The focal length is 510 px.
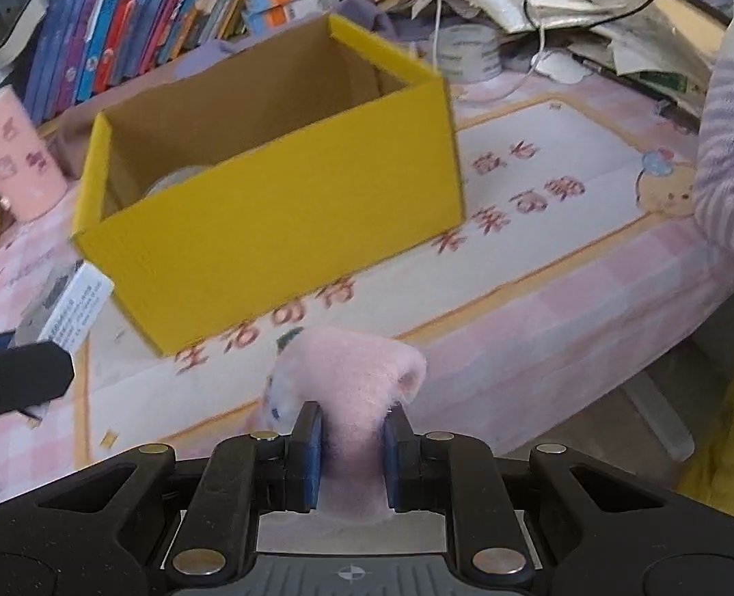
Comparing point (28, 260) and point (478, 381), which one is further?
point (28, 260)

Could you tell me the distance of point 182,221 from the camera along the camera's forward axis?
0.886 ft

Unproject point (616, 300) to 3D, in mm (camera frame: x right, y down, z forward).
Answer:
(156, 2, 294)

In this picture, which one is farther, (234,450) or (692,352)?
(692,352)

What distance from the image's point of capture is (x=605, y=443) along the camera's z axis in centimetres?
94.6

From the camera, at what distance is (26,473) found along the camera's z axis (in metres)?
0.28

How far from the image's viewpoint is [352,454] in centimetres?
11.6

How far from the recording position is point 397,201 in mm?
320

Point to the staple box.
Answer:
(68,305)

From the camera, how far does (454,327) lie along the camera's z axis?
0.30 m

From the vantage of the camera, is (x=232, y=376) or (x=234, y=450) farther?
(x=232, y=376)

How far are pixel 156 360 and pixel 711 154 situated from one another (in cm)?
39.3

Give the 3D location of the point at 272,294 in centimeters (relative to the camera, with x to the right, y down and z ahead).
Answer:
(-6.2, -0.2, 33.3)

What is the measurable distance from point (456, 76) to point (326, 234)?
30.4 cm

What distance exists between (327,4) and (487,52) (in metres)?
0.31

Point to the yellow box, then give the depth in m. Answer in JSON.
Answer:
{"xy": [283, 227], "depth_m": 0.300}

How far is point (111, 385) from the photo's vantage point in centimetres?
32.5

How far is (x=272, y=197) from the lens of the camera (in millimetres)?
283

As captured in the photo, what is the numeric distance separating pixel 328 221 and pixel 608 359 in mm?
216
